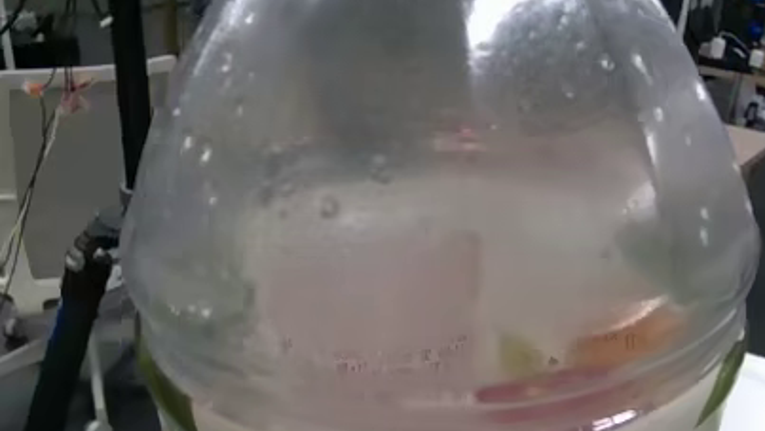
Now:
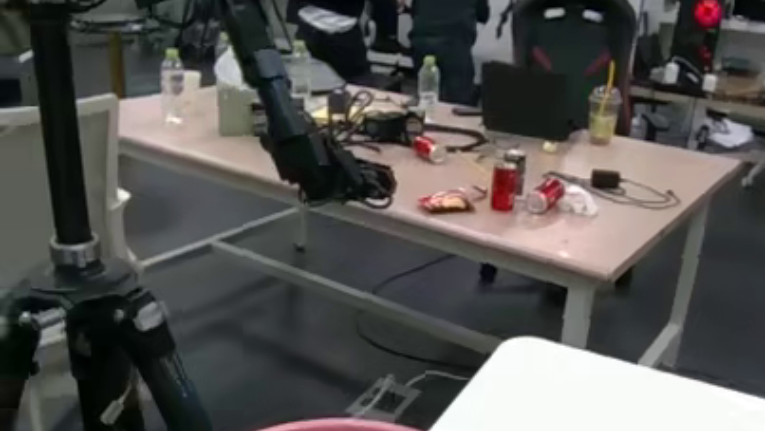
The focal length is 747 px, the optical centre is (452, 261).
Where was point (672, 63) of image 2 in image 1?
[719, 38]
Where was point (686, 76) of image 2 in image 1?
[733, 51]
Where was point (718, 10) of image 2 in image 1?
out of view
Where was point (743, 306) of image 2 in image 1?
out of view
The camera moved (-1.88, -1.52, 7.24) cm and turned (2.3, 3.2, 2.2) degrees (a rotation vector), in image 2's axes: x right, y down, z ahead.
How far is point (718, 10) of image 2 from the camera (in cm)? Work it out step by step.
Match in image 1: out of view, so can't triangulate
Estimated depth ≈ 336.2 cm
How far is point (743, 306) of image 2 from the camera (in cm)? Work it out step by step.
Match in image 1: out of view, so can't triangulate
Estimated depth ≈ 310.3 cm
